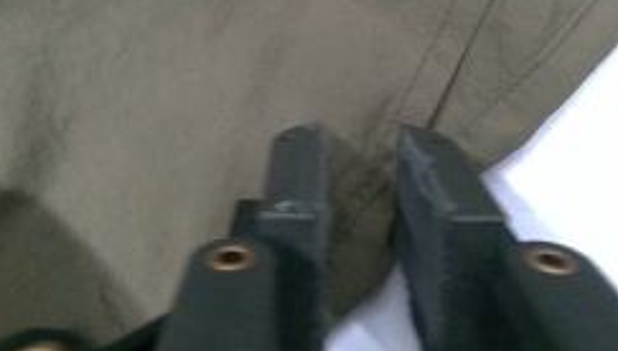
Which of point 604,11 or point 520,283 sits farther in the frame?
point 604,11

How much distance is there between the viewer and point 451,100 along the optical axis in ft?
0.38

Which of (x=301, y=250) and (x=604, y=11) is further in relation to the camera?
(x=604, y=11)

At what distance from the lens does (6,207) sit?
0.11m

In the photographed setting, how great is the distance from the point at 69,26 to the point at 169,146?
34mm

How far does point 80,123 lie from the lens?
0.362 ft

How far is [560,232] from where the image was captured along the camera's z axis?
0.13m

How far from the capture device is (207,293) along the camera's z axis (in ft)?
0.21

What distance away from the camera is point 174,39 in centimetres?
11.7

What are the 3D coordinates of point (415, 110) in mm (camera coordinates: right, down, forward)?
(22, -13, 112)

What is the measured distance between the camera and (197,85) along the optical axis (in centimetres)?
11.4

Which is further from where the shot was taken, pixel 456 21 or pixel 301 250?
pixel 456 21

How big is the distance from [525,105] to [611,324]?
65 mm

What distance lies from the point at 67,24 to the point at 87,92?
0.02 metres

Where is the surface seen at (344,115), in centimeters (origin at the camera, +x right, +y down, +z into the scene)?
(0.7, -1.2, 11.3)

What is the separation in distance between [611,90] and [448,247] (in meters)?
0.08

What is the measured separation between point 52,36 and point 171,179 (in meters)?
0.04

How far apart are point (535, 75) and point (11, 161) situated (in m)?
0.11

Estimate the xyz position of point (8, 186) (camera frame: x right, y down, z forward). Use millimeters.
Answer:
(-59, 2, 108)

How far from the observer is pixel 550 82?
116 mm

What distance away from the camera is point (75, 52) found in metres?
0.11
